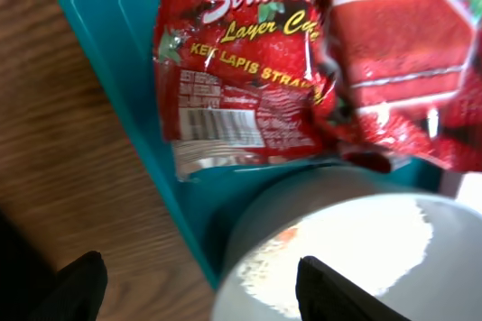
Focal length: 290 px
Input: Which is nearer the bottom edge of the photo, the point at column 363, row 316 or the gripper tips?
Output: the point at column 363, row 316
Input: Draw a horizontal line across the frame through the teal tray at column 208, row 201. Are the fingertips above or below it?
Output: below
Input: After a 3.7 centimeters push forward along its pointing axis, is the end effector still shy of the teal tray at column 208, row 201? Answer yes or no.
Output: yes
